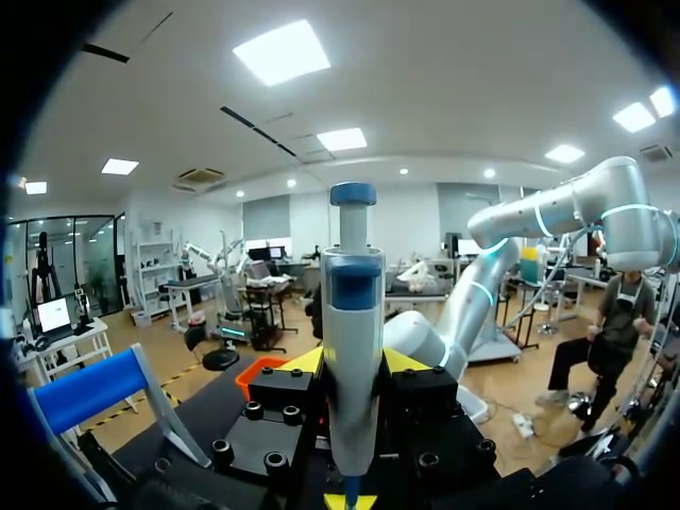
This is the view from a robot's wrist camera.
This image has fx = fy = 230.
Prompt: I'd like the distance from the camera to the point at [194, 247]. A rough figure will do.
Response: ~230 cm

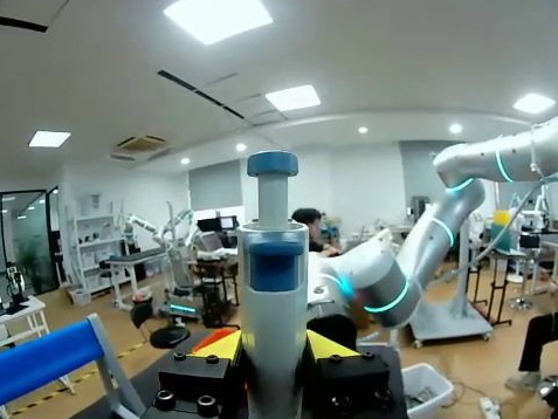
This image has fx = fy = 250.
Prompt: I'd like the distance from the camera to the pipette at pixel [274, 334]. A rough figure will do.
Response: ~8 cm

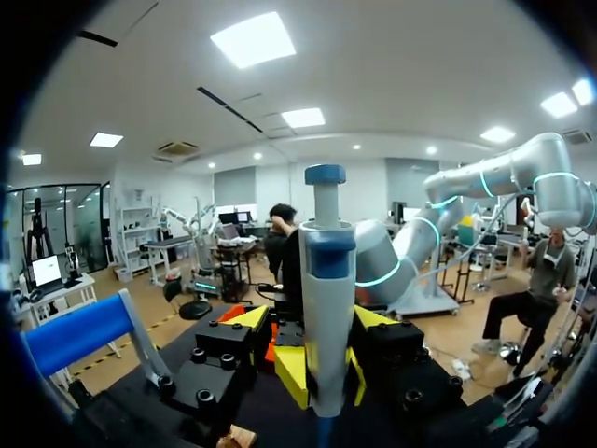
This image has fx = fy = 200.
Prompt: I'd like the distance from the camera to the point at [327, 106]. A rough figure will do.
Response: ~242 cm

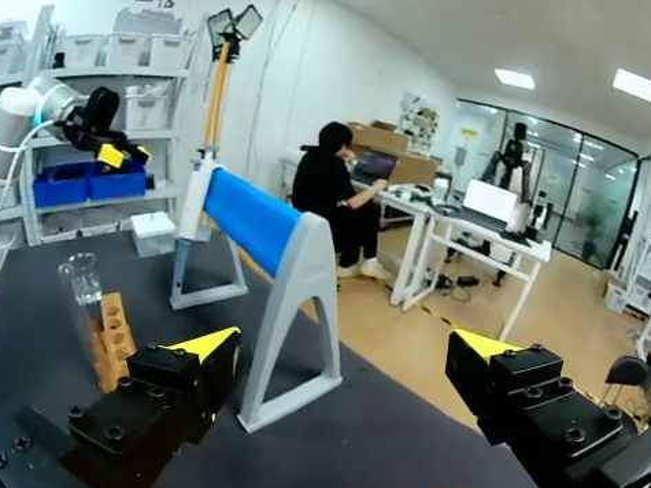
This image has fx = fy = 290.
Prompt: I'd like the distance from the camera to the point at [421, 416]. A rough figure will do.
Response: ~35 cm

